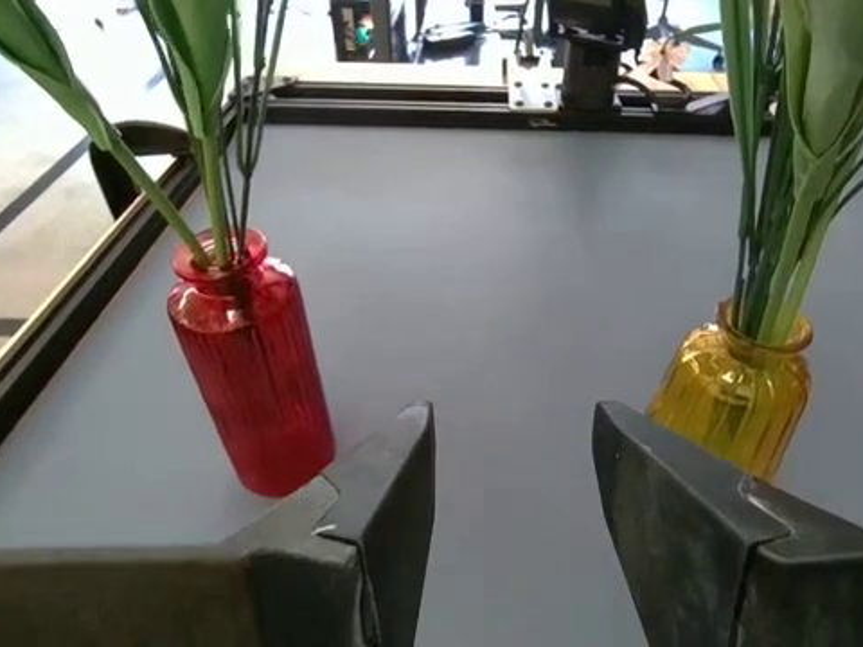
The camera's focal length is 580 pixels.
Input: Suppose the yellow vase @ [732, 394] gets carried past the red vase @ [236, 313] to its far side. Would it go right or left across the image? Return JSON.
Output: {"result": "left"}
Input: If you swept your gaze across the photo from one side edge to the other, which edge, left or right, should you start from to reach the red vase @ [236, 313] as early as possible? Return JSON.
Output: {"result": "left"}
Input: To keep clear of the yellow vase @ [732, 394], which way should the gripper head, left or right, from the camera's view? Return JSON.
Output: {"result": "left"}
